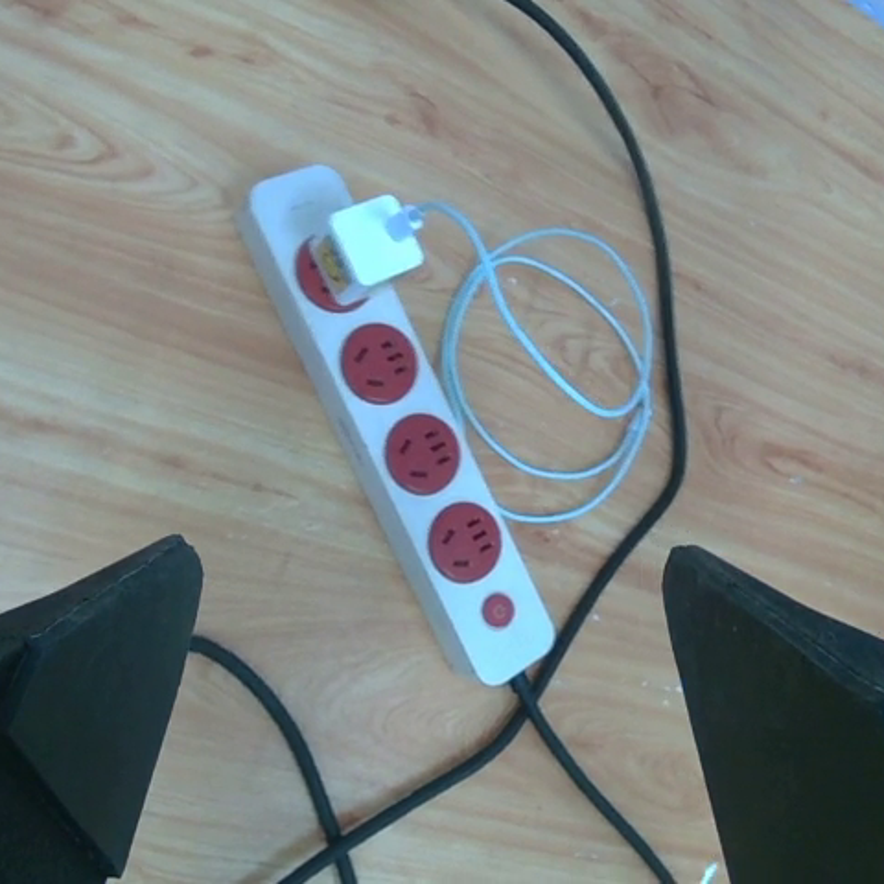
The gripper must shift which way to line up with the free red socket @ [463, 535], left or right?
My answer: right.
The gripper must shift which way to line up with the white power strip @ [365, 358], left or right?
My answer: left.
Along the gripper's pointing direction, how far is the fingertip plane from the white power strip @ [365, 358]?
Roughly 0.175 meters.
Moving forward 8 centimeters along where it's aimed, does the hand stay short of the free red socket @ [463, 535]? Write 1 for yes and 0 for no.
1
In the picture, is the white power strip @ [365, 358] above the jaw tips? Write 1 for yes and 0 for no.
1.
